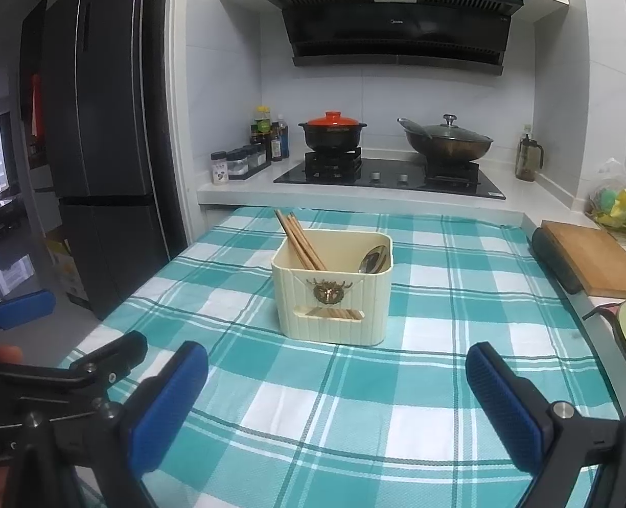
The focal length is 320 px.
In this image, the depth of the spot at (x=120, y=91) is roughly 843 millimeters.
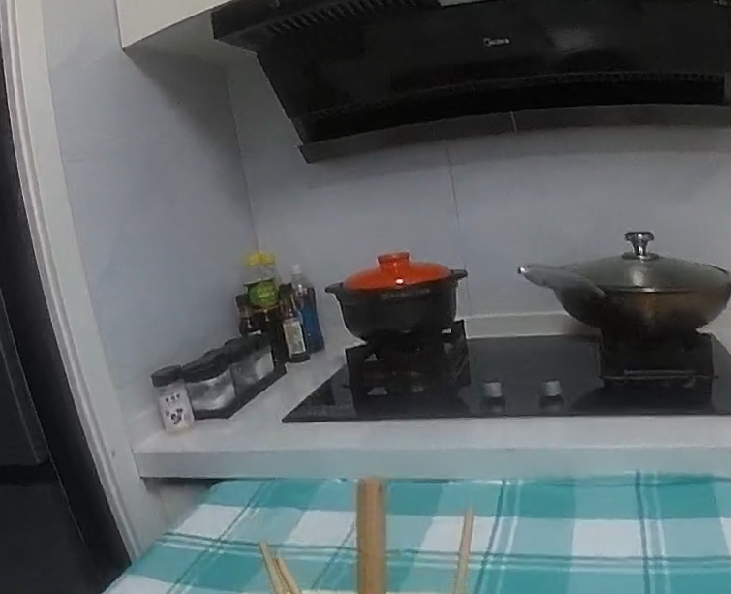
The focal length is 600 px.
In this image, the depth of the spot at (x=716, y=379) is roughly 813 millimeters.
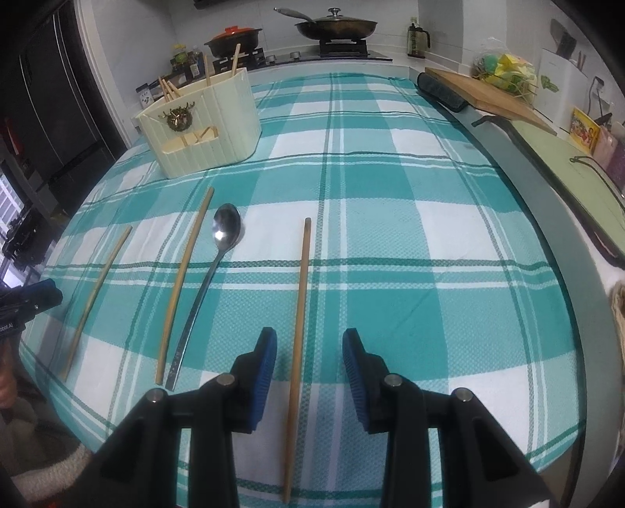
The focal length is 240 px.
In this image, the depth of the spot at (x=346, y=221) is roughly 217 millimeters.
